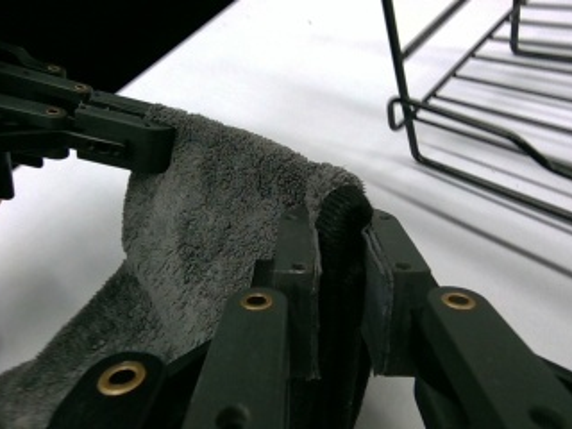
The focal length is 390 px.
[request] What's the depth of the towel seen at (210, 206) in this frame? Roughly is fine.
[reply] Approximately 0.17 m
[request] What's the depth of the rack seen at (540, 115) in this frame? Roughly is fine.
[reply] Approximately 0.21 m
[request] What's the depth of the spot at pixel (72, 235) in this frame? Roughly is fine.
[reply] Approximately 0.30 m
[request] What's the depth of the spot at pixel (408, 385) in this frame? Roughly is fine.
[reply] Approximately 0.15 m
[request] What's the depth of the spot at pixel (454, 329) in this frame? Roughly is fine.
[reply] Approximately 0.06 m
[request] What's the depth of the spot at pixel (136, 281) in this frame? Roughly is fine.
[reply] Approximately 0.19 m
